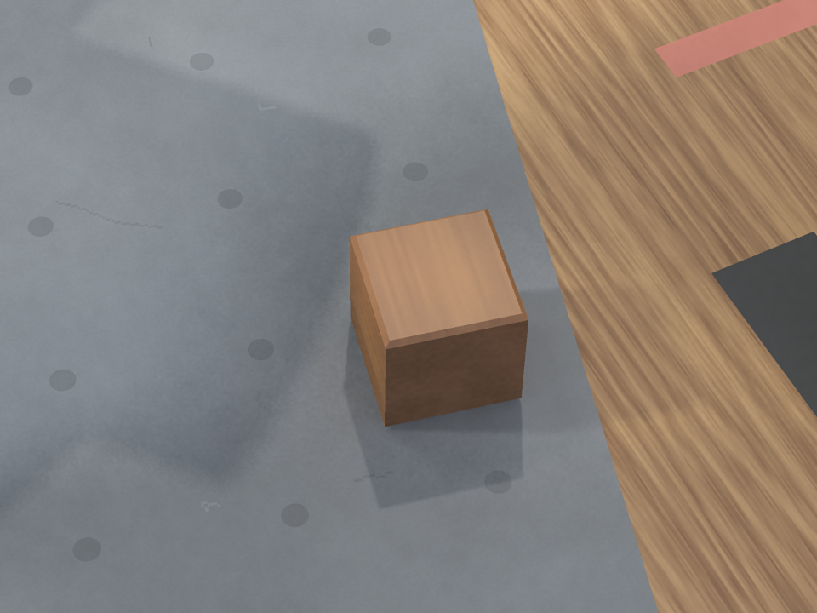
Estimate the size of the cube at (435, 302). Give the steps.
True size ≈ 4.7 cm
Opposite edges: (419, 222), (458, 410)
Size in the image = √((458 - 419)² + (410 - 222)²) = 192 px
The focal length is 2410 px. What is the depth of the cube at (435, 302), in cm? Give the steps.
Distance from the camera = focal length × true size / size in the image = 2410 × 4.7 / 192 = 59.0 cm
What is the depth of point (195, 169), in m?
0.64
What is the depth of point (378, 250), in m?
0.58
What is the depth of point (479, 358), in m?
0.57
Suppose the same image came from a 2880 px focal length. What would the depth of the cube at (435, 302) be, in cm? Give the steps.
Distance from the camera = focal length × true size / size in the image = 2880 × 4.7 / 192 = 70.5 cm
